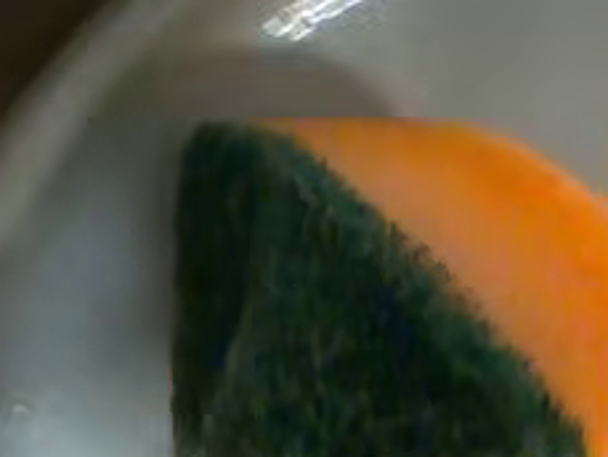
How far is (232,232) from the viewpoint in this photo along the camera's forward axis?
9.2cm

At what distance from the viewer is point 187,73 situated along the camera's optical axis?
98 mm

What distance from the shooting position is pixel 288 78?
4.00 inches

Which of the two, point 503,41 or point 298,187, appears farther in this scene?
point 503,41

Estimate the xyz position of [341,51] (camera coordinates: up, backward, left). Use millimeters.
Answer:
(21, -103, -4)

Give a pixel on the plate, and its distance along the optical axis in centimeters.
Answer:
(49, 176), 9.4 centimeters

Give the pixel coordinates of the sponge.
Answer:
(471, 362)

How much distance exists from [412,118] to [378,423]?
0.040 m

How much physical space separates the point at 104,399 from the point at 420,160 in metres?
0.047

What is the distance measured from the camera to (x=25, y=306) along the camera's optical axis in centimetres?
9.6

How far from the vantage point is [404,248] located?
0.089m

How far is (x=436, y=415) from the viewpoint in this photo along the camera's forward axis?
8.8cm

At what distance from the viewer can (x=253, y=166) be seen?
0.297ft

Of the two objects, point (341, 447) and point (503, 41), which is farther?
point (503, 41)

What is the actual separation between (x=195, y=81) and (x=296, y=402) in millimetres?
38

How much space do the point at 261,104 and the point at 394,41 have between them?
1.8 centimetres

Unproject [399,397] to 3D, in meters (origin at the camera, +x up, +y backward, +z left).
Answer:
(-0.017, -0.087, -0.010)

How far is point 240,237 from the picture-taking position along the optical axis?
91mm
